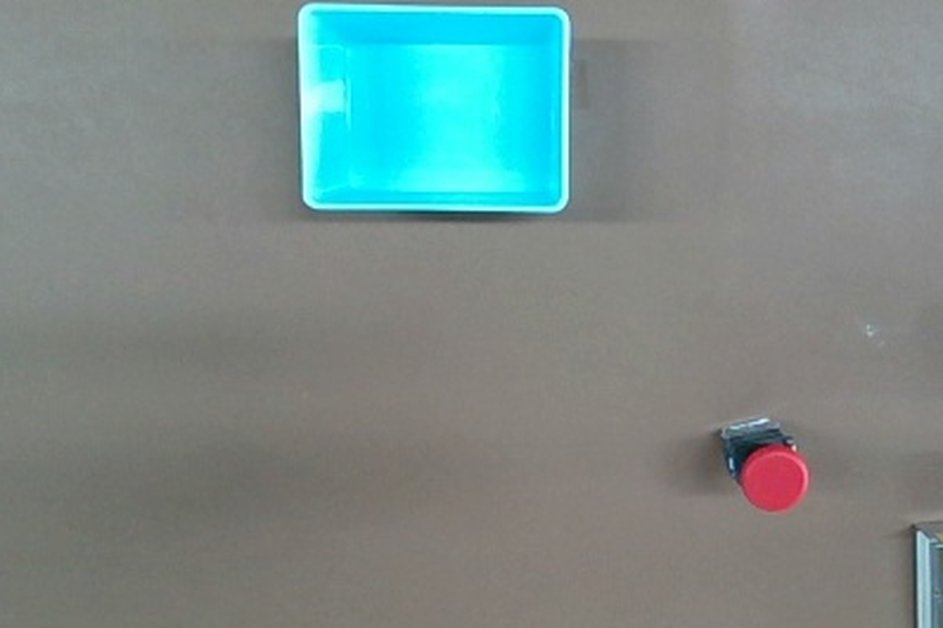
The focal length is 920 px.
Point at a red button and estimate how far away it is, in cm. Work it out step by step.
Pixel: (775, 472)
Edge pixels: (750, 501), (797, 454)
Span in pixels = √((797 - 750)² + (501 - 454)²) = 66 px
Real span ≈ 3.8 cm
Depth = focal length · real span / span in pixels = 920 · 3.8 / 66 = 53.0 cm
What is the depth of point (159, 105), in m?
0.555
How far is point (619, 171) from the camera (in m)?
0.568
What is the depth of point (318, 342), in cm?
57.8
